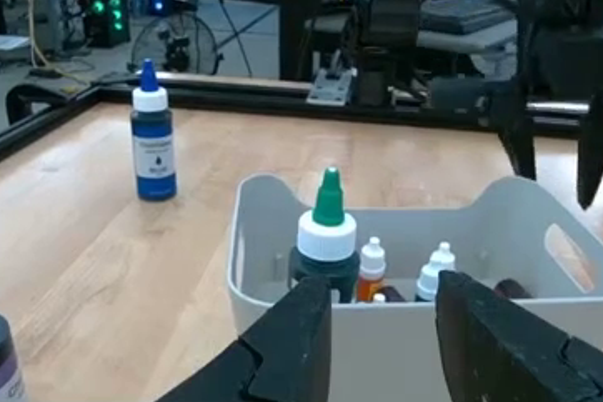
(1) If the robot picked up the blue-topped bottle located at (x=152, y=119), which way would it have to carry it in the image to reach the larger green-topped bottle located at (x=322, y=256), down or up?
(a) down
(b) up
Solution: a
(2) Which direction, right or left, gets the white bin located at (x=388, y=387) over to the blue-topped bottle located at (x=152, y=119)?
(a) right
(b) left
Solution: b
(3) With respect to the picture, does the blue-topped bottle located at (x=152, y=119) head down or up to reach the white bin located at (x=388, y=387)?
(a) up
(b) down
Solution: b
(4) right or left: the larger green-topped bottle located at (x=322, y=256) position relative to gripper in the photo?
(a) right
(b) left
Solution: b
